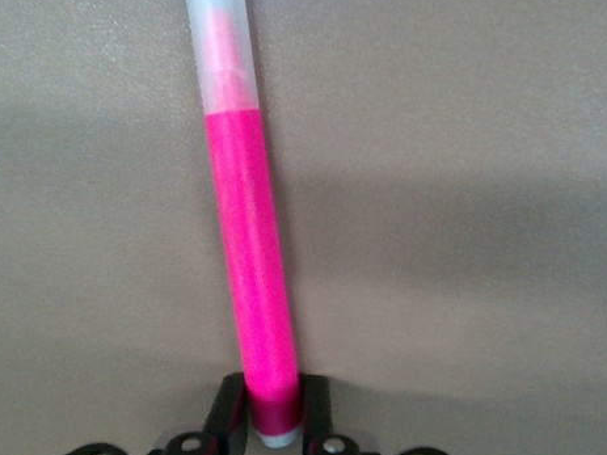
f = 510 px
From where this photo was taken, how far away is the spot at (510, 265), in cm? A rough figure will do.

14 cm

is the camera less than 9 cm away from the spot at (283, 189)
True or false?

false

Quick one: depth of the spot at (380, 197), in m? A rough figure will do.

0.14 m

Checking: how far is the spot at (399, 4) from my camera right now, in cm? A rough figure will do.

13 cm

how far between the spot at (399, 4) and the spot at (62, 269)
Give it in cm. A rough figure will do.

13 cm

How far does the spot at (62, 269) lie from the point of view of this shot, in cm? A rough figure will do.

16 cm

